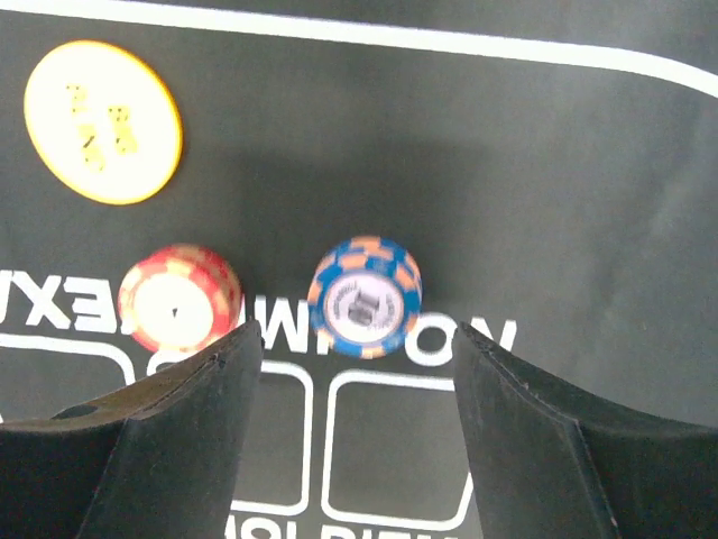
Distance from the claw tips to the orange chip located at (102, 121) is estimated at 0.106 m.
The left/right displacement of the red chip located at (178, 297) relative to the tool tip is 0.061 m left.
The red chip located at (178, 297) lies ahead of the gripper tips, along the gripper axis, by 0.011 m.
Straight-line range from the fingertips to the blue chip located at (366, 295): 0.013 m.
